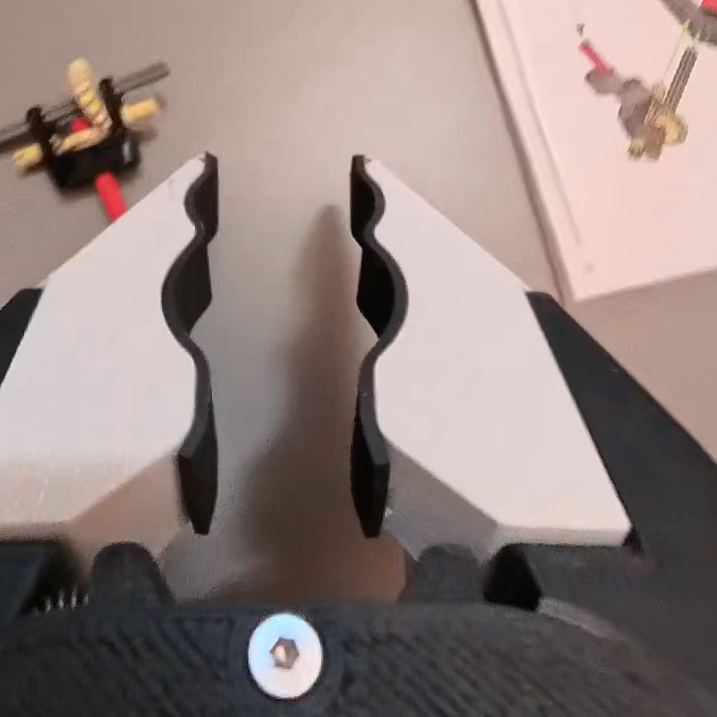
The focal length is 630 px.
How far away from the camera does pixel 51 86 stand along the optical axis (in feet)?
0.507

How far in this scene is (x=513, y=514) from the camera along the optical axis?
7.1cm

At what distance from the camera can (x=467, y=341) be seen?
88mm

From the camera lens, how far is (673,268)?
7.19 inches

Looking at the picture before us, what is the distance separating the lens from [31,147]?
14.8cm

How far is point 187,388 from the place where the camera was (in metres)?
0.078

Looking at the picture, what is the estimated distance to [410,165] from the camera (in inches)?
6.76

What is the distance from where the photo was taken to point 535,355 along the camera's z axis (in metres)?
0.087

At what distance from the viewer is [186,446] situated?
0.073 meters

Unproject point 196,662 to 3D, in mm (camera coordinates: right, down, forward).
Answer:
(-13, 22, 55)

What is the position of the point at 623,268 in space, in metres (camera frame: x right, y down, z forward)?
(0.071, -0.028, 0.180)

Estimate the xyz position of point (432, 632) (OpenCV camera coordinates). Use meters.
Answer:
(0.005, 0.021, 0.058)
